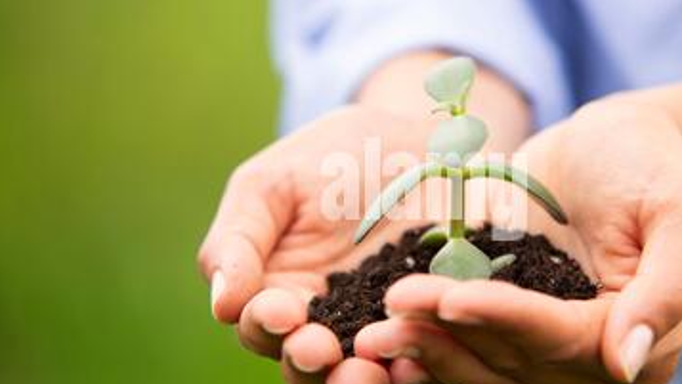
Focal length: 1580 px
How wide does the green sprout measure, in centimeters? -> 8.4 cm
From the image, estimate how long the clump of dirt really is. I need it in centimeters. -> 10.5 cm
